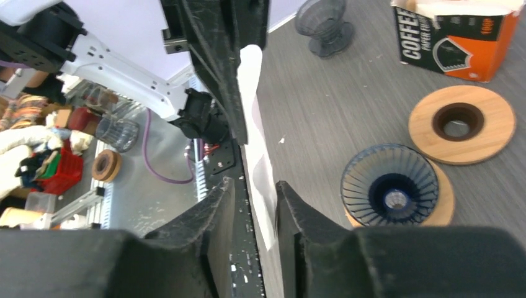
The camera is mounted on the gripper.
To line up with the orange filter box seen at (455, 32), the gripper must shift right.
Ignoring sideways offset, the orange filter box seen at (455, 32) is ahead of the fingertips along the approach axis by 25.9 cm.
